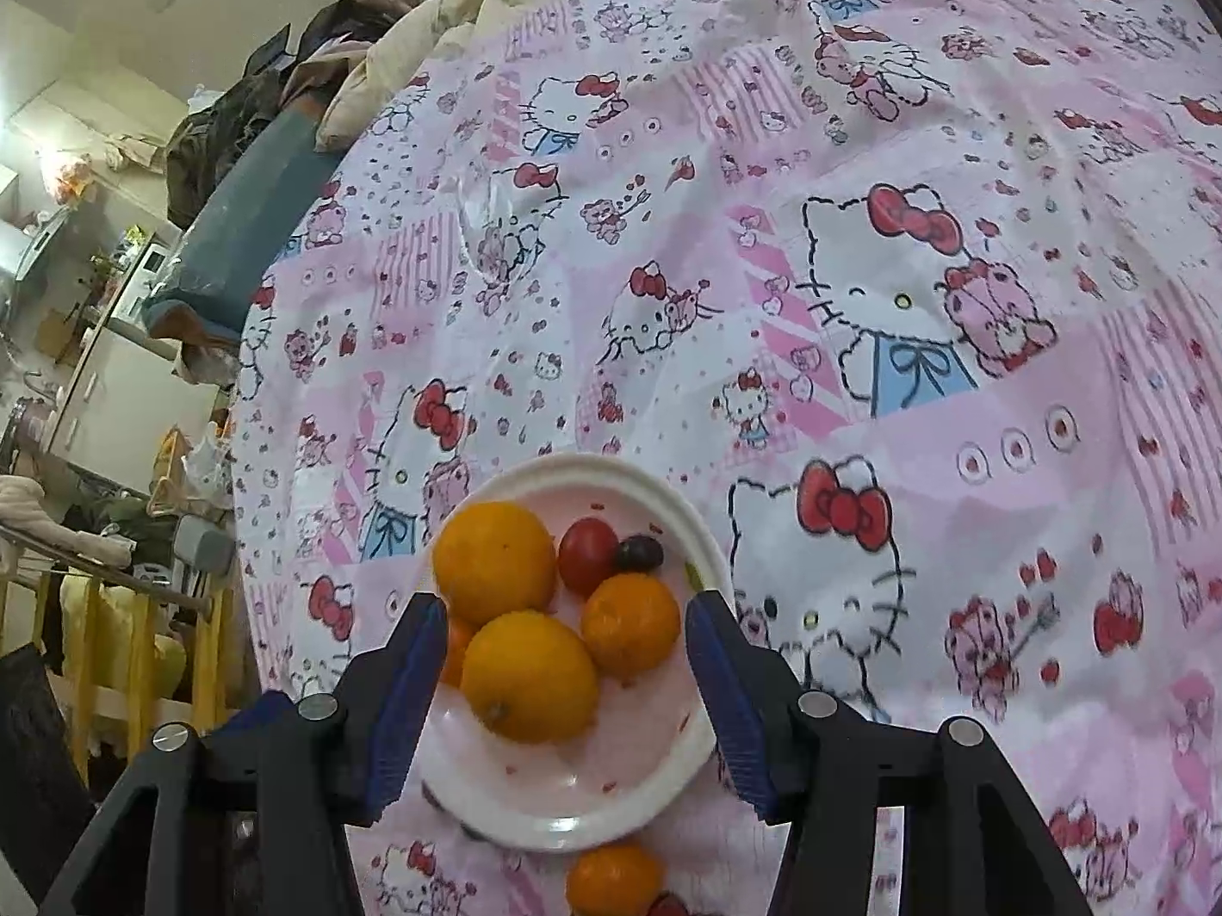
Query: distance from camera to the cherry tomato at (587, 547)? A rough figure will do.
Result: 25 cm.
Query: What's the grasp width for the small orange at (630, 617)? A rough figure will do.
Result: 4 cm.
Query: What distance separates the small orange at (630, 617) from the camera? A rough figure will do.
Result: 22 cm.
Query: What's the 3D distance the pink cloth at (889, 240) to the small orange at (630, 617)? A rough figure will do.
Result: 22 cm.
